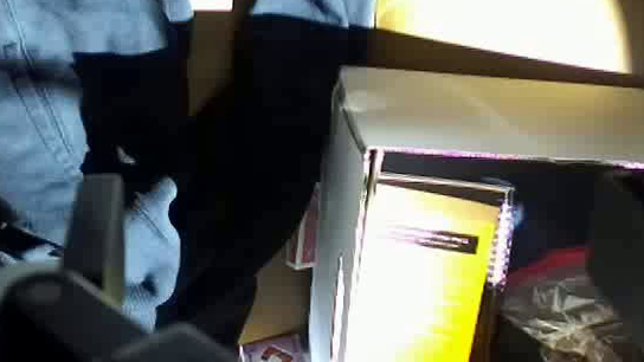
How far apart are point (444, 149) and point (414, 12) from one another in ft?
0.859

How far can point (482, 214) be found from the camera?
72.8cm

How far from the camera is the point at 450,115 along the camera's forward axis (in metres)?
0.741

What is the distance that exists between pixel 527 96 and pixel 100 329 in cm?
75.7

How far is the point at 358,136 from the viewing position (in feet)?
2.203

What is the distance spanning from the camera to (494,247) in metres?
0.738

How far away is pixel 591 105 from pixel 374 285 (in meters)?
0.269

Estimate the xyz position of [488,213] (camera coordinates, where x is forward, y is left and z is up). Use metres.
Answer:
(0.729, -0.131, -0.025)

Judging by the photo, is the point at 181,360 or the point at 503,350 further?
the point at 503,350

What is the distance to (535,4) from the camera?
88.7 centimetres

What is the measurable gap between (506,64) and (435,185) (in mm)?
231

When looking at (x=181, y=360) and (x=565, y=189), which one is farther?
(x=565, y=189)

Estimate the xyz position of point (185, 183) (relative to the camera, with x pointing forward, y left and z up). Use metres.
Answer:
(0.728, 0.116, -0.003)

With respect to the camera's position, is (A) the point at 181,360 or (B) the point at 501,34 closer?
(A) the point at 181,360

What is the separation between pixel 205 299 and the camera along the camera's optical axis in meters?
0.793

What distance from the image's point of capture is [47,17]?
0.686 metres

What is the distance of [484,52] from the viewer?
0.888 meters

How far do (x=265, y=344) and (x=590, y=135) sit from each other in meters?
0.384

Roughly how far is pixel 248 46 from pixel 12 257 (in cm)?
29.5

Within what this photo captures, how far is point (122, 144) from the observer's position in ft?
2.335

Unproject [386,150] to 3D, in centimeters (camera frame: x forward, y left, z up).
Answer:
(64.9, -4.6, 2.3)
